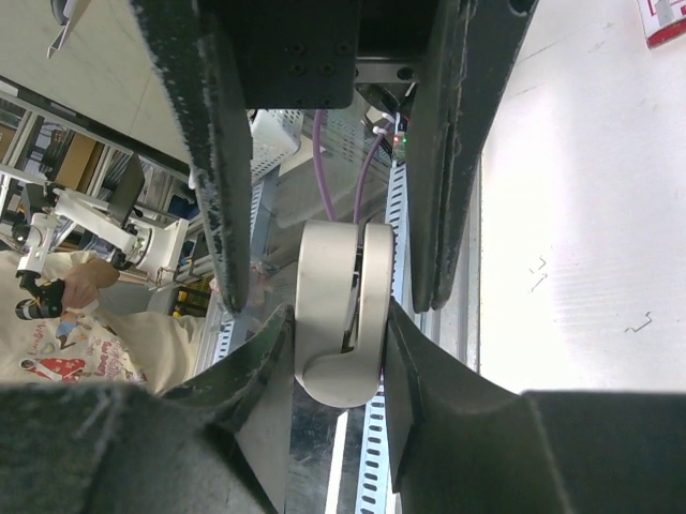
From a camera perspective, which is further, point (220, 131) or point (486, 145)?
point (486, 145)

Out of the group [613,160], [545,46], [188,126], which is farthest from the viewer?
[545,46]

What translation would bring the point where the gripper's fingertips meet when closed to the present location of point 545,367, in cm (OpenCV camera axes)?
(15.2, 6.4, 16.2)

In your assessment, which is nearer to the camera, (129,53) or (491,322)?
(491,322)

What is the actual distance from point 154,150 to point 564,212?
2.569 meters

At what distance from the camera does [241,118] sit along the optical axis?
12.0 centimetres

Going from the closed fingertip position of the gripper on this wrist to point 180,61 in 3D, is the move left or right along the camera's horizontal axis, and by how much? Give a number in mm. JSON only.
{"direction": "left", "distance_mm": 35}

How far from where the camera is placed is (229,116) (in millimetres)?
107

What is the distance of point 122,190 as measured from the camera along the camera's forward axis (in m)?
2.096

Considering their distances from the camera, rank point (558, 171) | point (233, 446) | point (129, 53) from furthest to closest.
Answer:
point (129, 53) → point (558, 171) → point (233, 446)

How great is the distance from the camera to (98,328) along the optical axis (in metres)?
0.918

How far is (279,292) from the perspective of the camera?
25.43 inches

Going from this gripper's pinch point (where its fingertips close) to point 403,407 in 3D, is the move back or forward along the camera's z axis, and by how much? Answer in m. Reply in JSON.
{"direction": "back", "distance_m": 0.056}

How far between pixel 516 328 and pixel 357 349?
0.250m

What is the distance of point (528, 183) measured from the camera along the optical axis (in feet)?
1.225

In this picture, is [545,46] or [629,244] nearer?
[629,244]

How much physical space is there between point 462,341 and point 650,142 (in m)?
0.212

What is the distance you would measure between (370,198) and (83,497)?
533 mm

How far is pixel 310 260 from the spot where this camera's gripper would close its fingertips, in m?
0.036

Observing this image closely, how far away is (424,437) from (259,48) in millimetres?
120

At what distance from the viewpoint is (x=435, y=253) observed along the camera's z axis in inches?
4.41

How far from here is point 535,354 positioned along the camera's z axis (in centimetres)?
32.0

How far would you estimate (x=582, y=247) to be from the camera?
0.320 m

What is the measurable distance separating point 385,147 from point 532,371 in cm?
35.1

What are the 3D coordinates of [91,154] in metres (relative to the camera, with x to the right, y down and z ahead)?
(-1.520, -0.632, 2.481)

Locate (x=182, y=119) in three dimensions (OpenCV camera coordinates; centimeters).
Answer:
(-3.8, -3.3, 9.8)

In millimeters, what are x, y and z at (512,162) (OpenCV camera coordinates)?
(159, -93, 394)
